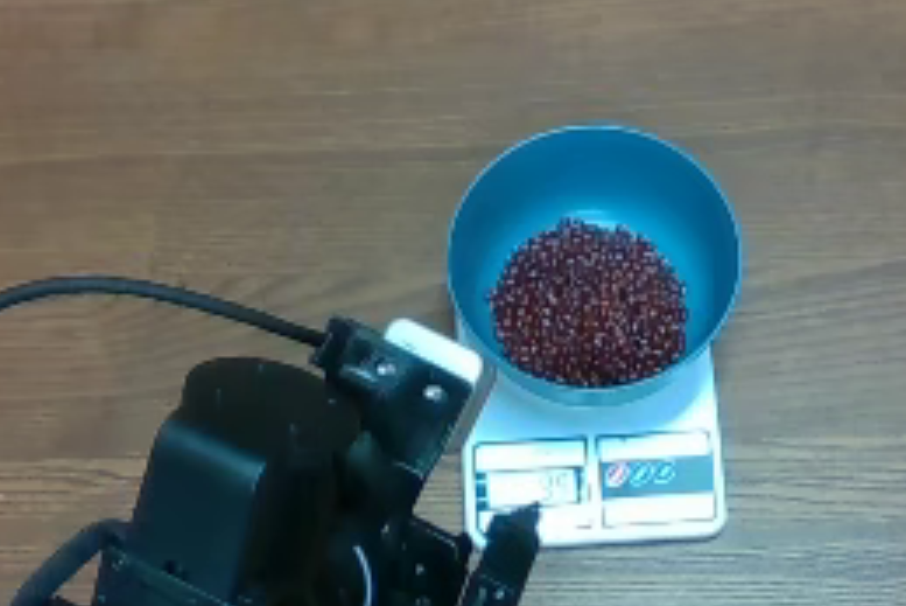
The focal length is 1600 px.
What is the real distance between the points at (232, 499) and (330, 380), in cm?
7.0
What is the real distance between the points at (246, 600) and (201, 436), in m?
0.054
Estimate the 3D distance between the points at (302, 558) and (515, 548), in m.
0.122
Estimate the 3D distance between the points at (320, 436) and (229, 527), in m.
0.040
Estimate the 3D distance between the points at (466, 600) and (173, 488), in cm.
17.3
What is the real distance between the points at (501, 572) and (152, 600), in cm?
16.4
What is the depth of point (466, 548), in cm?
60.6
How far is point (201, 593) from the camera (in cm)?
49.5
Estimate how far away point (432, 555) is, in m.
0.606
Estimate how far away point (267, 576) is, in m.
0.514
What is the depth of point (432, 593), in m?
0.611
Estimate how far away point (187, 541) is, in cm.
49.0
